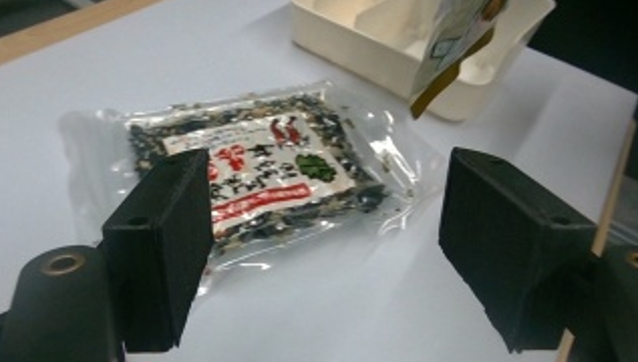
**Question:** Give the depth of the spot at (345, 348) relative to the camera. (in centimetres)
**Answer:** Approximately 26cm.

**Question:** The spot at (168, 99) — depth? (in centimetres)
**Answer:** Depth: 39cm.

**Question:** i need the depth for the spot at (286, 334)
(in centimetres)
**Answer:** Somewhere near 26cm.

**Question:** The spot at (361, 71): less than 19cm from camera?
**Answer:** no

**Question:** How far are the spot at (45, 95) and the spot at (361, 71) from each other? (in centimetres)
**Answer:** Approximately 29cm.

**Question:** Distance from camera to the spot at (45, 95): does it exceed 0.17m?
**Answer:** yes

